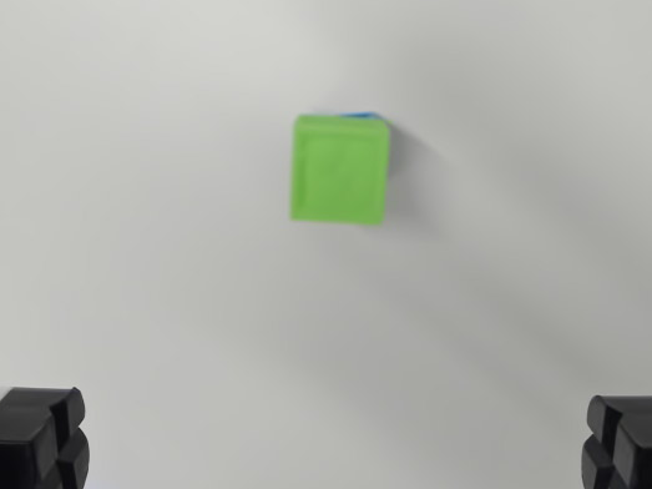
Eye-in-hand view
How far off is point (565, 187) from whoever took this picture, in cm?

Estimated at 46.1 cm.

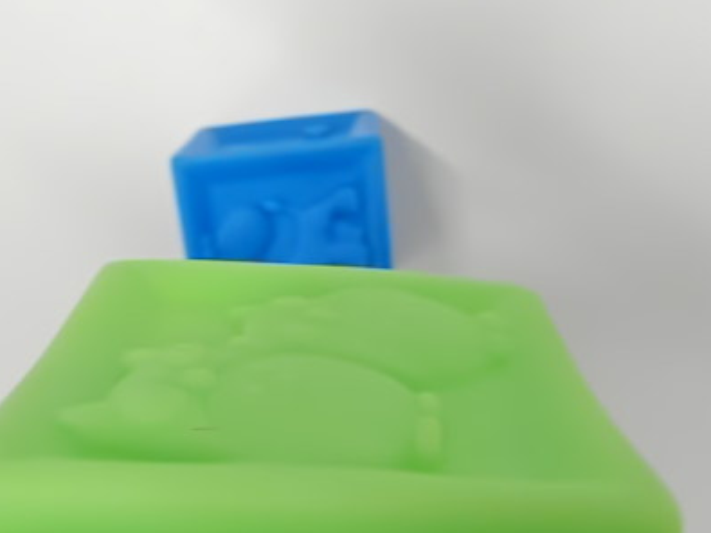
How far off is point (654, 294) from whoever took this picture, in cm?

Estimated at 29.7 cm.

